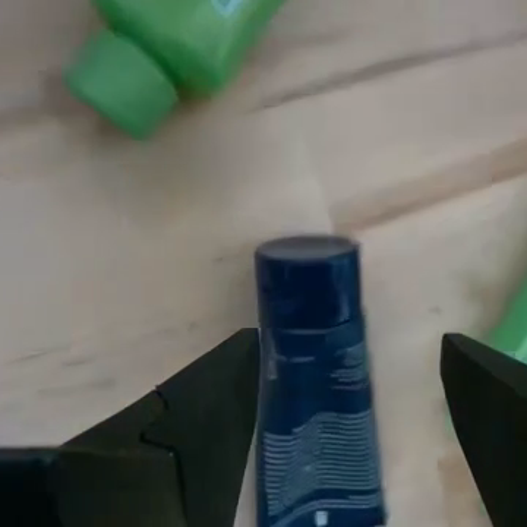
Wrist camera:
what's the in-plane offset to the small dark blue tube at x=319, y=477 from the tool tip's line
[m] Roughly is fine.
Answer: left: 0.01; down: 0.06
How far must the end effector travel sideways and vertically to aim directly at the bottle at x=169, y=49? [m] Roughly is fine.
Answer: left: 0.04; up: 0.07
How much approach distance remains between the fingertips and the bottle at x=169, y=49? [m] Roughly is fine. Number only.
Answer: 0.02
tcp to the small dark blue tube at x=319, y=477 along the approach axis, how far
[m] Roughly is fine. Number only.
Answer: 0.02
